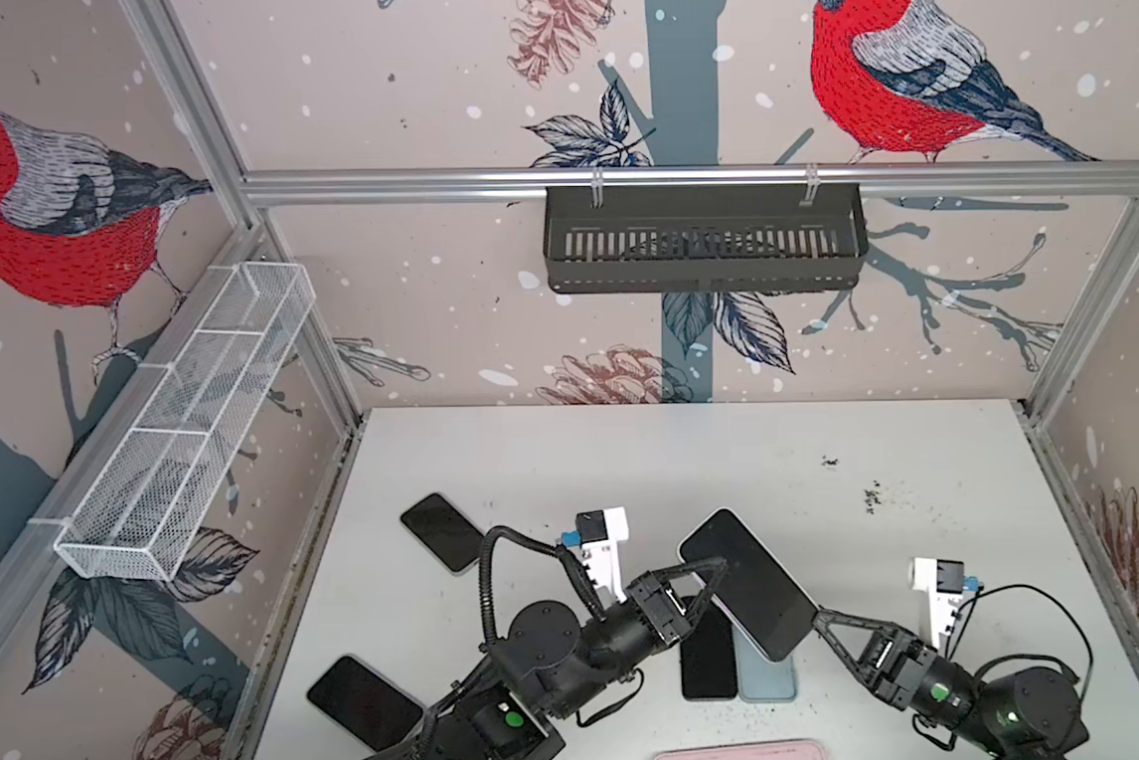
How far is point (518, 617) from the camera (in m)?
0.574
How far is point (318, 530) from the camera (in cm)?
116.1
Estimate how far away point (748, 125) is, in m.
0.943
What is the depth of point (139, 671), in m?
0.790
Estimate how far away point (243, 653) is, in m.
0.983
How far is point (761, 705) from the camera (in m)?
0.907
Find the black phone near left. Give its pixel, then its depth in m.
(359, 687), 0.924 m
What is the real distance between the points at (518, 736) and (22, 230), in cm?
64.6
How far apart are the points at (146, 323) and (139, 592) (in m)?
0.303
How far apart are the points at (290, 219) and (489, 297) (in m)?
0.290
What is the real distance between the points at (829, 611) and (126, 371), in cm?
78.1
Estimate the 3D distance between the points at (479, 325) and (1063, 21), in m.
0.883
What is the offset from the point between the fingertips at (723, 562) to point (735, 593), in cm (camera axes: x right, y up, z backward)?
1.3, -3.0, -0.5
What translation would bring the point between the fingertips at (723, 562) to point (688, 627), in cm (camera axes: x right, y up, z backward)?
-3.6, -5.2, 4.9
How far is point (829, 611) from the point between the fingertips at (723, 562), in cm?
11.5
